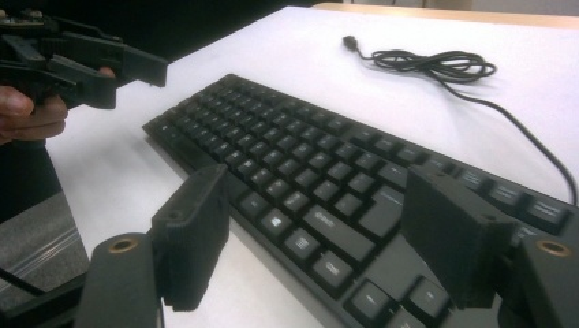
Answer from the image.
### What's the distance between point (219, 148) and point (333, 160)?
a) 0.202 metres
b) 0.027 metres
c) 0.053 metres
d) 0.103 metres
d)

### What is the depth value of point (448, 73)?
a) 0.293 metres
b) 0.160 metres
a)

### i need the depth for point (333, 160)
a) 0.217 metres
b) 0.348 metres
a)

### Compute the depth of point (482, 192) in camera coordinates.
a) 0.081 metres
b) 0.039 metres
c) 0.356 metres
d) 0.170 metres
d)

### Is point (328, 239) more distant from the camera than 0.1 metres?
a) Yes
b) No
a)

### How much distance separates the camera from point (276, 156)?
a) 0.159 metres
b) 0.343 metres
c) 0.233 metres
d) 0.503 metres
c)

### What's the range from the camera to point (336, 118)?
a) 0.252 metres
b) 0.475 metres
a)

